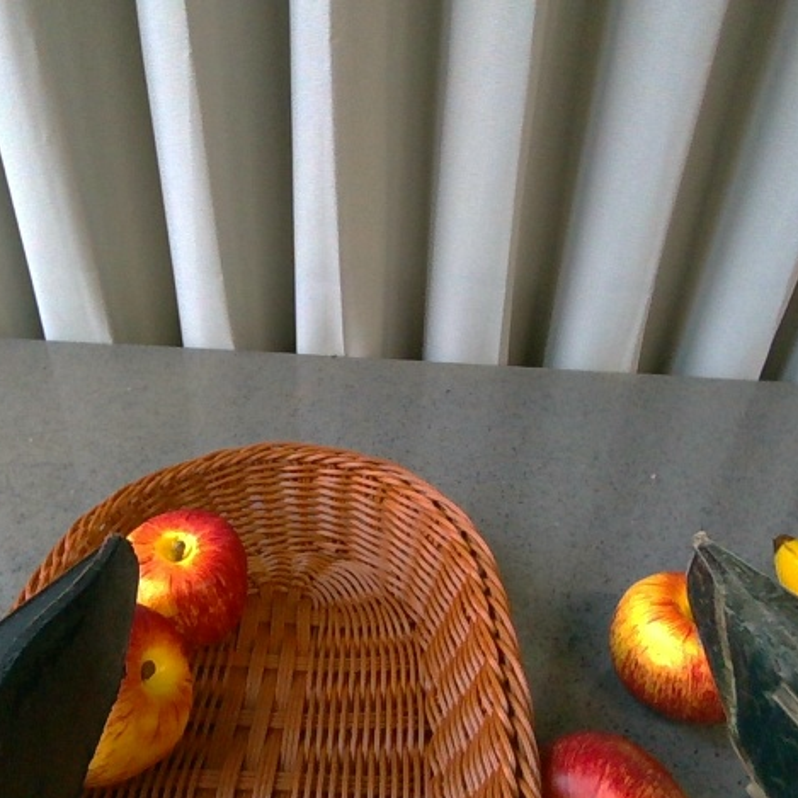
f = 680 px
Compared with the apple near <661, 662>, the wicker basket near <366, 688> sits to the left in the photo.
best vertical move in the frame to get away from the apple near <661, 662>: up
